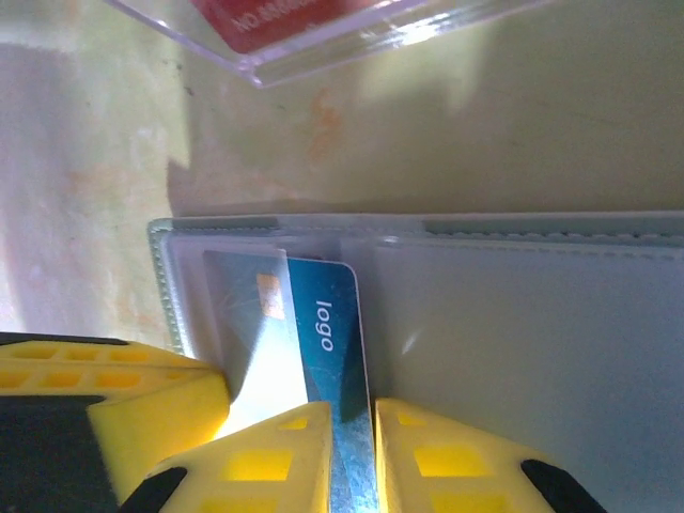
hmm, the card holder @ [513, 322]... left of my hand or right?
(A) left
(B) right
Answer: B
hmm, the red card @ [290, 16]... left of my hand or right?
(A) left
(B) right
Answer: A
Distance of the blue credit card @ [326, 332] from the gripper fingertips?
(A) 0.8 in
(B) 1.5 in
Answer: A
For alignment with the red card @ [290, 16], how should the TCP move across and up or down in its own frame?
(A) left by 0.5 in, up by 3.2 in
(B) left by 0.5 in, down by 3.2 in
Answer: A
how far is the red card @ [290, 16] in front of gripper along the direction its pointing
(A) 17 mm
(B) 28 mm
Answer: A
